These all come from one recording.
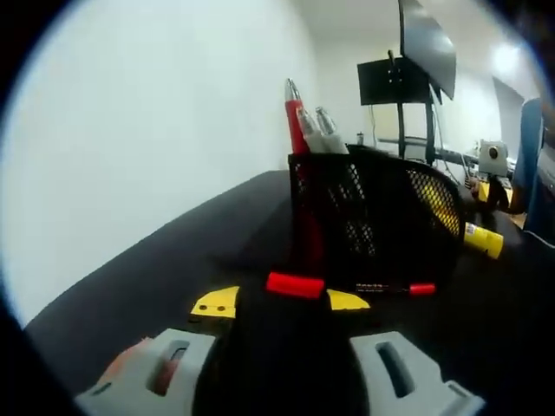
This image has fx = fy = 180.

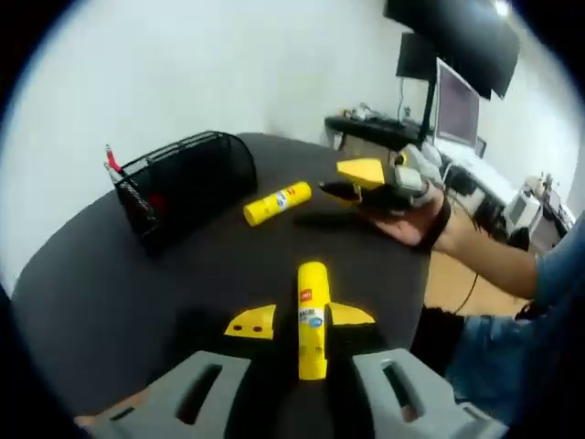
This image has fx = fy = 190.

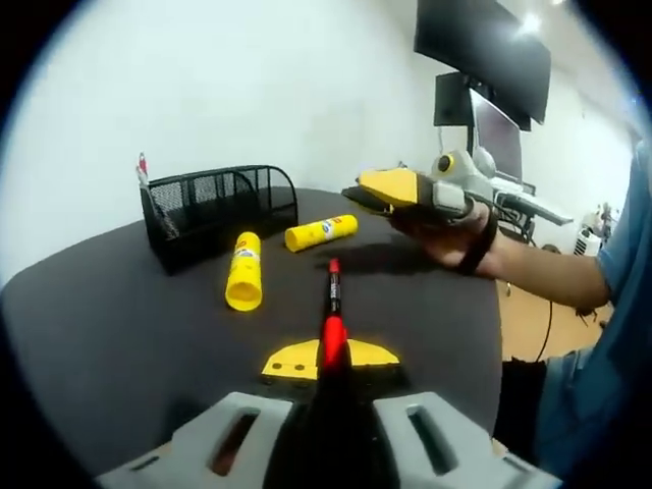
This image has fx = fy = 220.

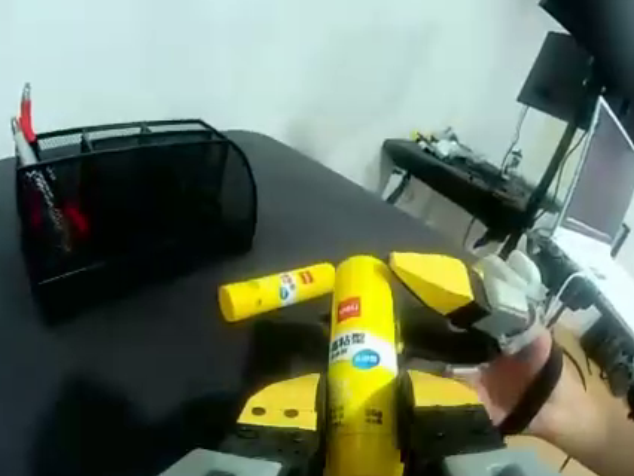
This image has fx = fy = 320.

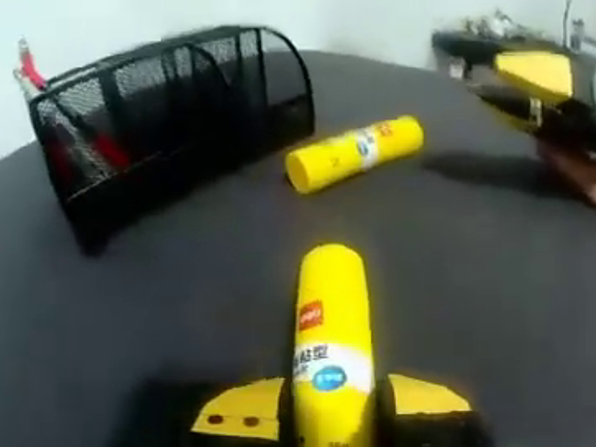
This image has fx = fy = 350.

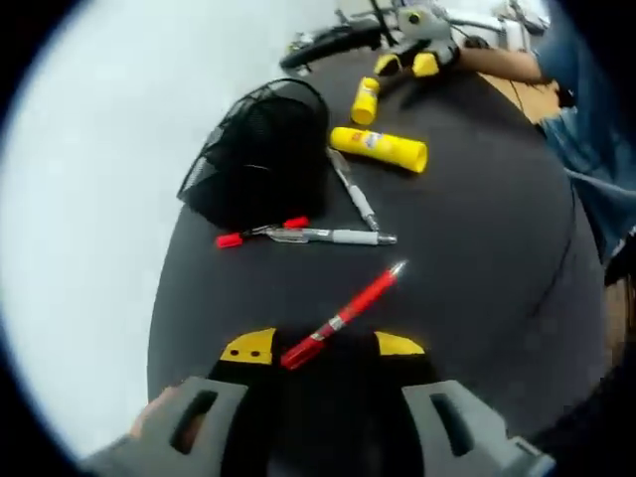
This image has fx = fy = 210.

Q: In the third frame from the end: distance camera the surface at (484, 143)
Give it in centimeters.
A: Roughly 191.5 cm
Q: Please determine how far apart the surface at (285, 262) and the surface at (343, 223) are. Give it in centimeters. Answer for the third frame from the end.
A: Roughly 14.4 cm
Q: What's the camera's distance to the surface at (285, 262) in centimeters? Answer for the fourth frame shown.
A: Roughly 33.5 cm
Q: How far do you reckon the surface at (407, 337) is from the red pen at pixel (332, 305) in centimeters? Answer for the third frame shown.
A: Roughly 6.2 cm
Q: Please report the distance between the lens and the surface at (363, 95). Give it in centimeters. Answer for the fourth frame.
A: Roughly 96.6 cm
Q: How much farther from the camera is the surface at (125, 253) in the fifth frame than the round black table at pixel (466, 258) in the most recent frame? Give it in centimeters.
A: 6.6 cm
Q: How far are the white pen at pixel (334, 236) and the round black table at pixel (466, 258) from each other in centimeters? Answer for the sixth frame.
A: Roughly 11.6 cm
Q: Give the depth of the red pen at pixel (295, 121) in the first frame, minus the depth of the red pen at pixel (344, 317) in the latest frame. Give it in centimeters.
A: -4.9 cm
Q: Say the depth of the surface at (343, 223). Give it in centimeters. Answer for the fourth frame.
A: Roughly 45.1 cm
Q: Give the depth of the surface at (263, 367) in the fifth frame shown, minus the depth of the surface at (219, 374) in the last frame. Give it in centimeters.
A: 7.4 cm
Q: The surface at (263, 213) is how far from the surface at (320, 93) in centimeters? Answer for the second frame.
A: Roughly 106.4 cm
